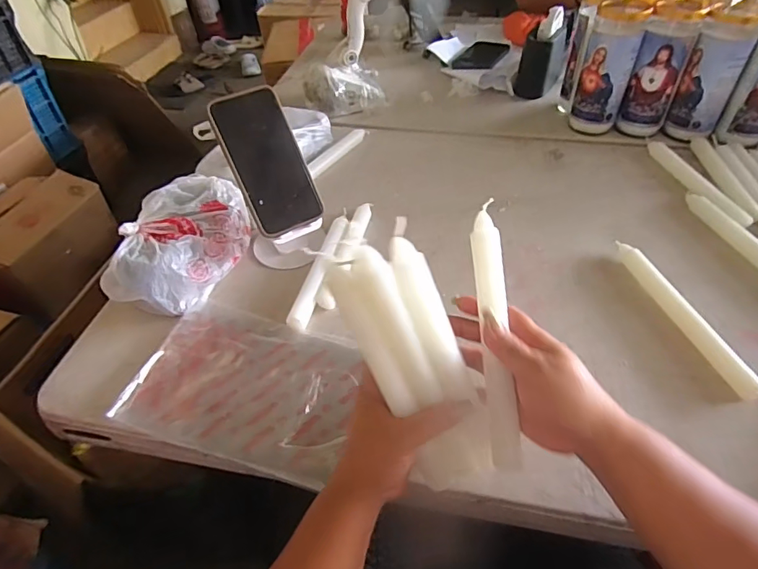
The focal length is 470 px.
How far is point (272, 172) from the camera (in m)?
0.520
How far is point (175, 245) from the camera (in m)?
0.516
